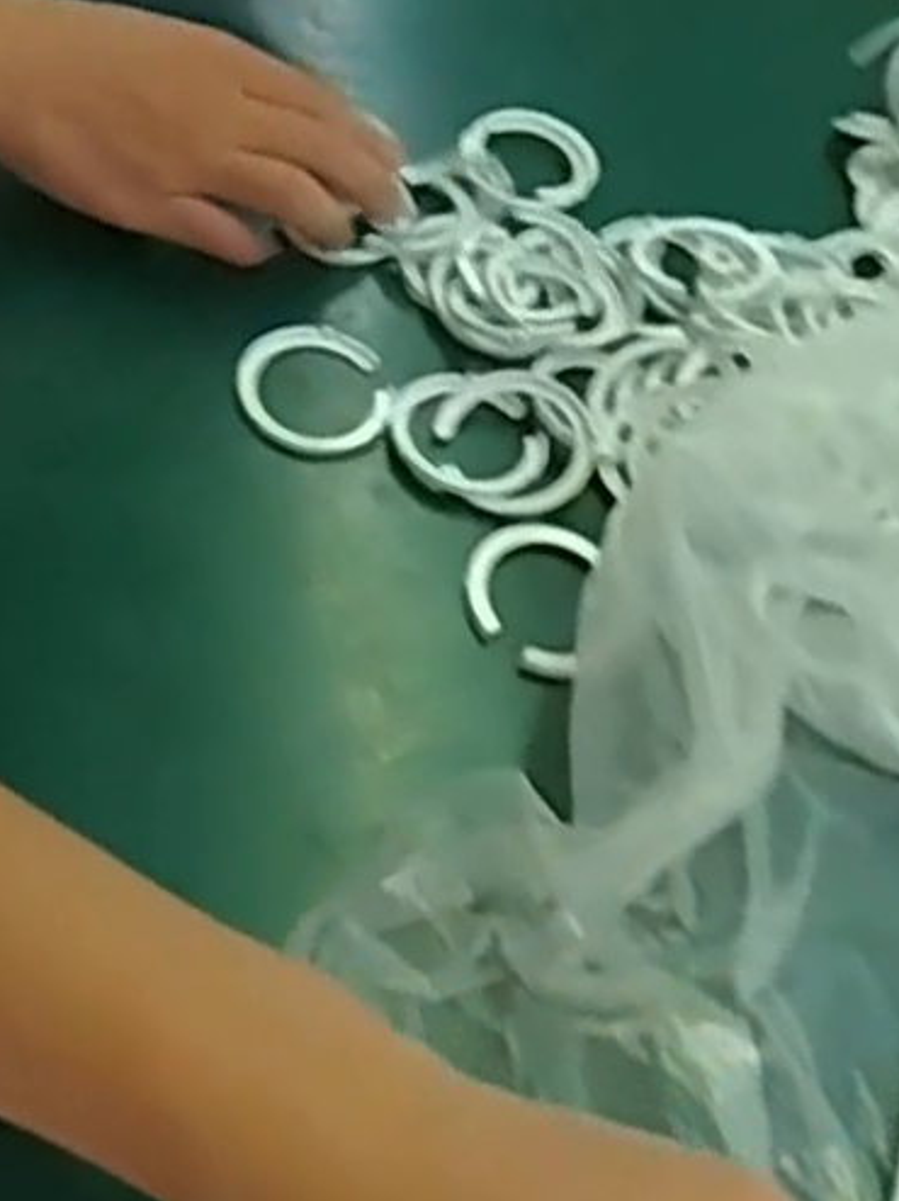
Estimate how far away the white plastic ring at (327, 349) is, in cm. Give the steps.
Opposite edges: (233, 392), (390, 392)
True size ≈ 5.2 cm
Size in pixels = 390 - 233 = 157 px
Focal length ≈ 1520 px
Distance = focal length × true size / size in pixels = 1520 × 5.2 / 157 = 50.3 cm
